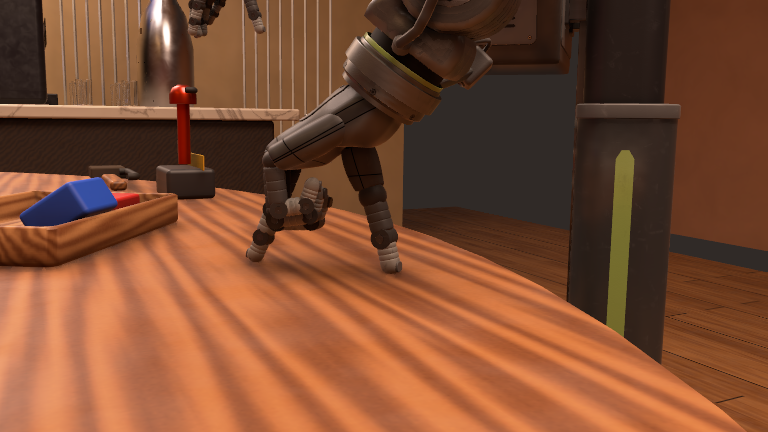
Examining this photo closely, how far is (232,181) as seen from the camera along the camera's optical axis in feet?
9.867

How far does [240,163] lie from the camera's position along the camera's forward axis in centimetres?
301.3

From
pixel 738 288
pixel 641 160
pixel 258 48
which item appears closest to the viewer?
pixel 641 160

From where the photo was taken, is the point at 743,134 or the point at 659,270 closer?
the point at 659,270

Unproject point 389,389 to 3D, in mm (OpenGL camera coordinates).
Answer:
(2, -66, -266)

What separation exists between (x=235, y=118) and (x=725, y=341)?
2190 mm

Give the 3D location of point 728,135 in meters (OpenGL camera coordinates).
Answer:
(2.464, 0.576, -4.988)

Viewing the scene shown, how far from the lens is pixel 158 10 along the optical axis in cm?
317.1

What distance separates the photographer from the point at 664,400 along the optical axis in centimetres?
25.8

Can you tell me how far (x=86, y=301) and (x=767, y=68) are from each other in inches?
205.57

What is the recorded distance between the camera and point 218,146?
2.961m

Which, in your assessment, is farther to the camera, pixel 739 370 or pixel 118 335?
pixel 739 370

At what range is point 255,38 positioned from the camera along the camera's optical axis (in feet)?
13.758

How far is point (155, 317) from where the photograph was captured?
0.357m

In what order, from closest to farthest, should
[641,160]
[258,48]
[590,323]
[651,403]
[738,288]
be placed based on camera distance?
[651,403] → [590,323] → [641,160] → [738,288] → [258,48]

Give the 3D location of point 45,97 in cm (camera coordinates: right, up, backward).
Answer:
(-137.2, 48.0, -282.8)

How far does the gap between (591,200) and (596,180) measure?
0.023m

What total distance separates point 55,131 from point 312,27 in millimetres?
2462

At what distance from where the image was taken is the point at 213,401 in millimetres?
253

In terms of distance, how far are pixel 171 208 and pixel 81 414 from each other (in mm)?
437

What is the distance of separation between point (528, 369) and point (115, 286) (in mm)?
259

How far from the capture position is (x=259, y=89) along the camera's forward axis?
4.684m

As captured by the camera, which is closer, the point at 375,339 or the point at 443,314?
the point at 375,339
